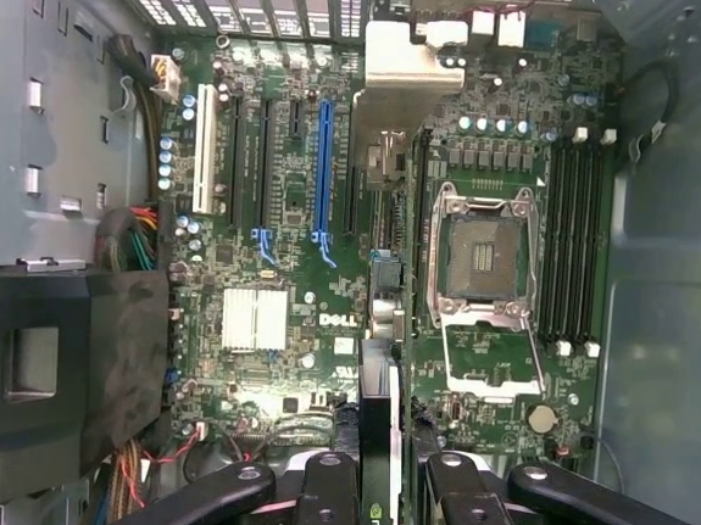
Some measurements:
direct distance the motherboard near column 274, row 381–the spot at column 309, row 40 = 9.4 in.
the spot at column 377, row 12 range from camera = 12.3 in.
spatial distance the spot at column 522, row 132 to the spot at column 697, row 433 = 8.3 in.
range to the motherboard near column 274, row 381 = 13.4 in.
